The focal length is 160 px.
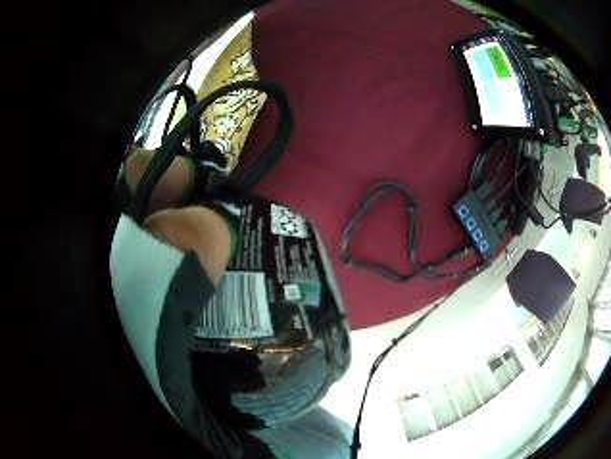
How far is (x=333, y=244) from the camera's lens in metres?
0.19

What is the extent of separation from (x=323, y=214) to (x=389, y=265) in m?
0.12

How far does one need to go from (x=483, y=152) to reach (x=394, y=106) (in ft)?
0.42

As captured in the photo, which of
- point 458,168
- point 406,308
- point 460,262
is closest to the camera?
point 458,168

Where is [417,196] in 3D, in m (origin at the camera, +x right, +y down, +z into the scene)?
(0.121, -0.038, 0.140)

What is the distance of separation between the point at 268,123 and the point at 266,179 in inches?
2.25

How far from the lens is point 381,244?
17.9cm

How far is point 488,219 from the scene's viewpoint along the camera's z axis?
0.09m

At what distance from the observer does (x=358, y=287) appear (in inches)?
8.90

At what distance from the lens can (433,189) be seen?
0.13m

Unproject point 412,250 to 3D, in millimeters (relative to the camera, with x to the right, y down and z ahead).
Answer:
(132, 27, 165)

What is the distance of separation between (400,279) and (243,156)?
0.26 metres

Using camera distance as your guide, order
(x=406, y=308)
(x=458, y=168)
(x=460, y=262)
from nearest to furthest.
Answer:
(x=458, y=168) < (x=460, y=262) < (x=406, y=308)

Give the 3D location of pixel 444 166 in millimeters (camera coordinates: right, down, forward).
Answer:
(145, -74, 114)

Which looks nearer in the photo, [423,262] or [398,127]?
[398,127]

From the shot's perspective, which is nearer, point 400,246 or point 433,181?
point 433,181

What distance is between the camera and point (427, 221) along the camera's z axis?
0.500 ft

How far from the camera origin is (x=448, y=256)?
166 millimetres

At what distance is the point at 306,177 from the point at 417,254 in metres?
0.18

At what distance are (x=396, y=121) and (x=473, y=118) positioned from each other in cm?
10.7

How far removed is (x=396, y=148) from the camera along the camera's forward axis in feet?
0.40

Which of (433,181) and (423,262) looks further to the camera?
(423,262)

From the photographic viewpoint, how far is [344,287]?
0.753 ft
